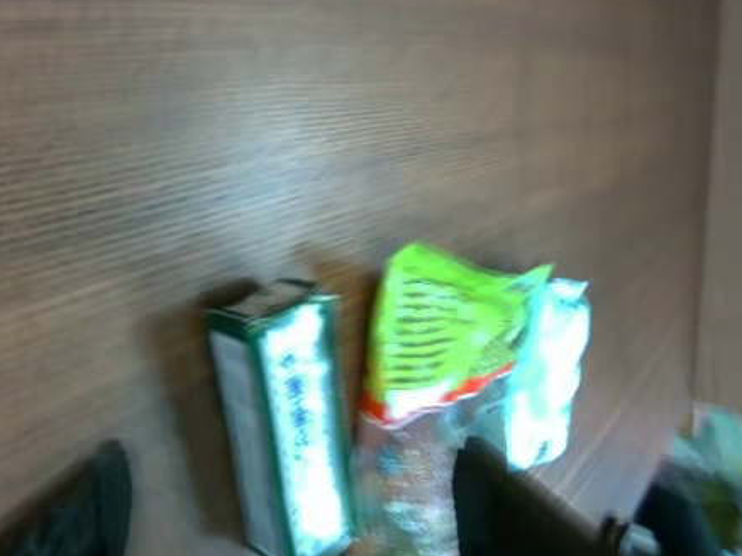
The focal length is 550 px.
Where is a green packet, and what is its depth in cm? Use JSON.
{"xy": [270, 331], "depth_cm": 16.0}
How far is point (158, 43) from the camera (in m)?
0.157
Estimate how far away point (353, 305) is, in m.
0.228
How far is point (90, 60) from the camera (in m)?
0.144
